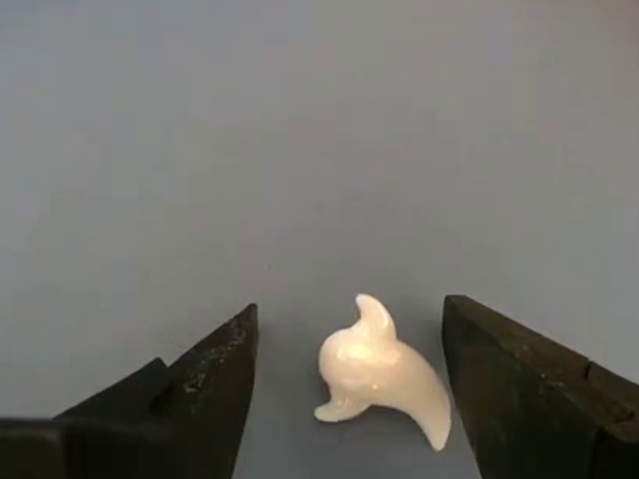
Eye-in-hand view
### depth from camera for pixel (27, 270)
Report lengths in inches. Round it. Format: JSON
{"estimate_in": 4}

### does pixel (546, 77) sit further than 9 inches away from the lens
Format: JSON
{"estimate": false}

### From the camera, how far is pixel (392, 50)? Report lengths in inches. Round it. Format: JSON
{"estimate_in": 5}

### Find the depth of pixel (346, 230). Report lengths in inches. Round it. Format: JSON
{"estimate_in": 5}

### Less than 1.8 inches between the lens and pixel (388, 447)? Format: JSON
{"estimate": false}

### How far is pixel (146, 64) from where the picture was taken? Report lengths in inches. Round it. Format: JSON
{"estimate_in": 5}

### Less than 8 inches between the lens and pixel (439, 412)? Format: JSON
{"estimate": true}

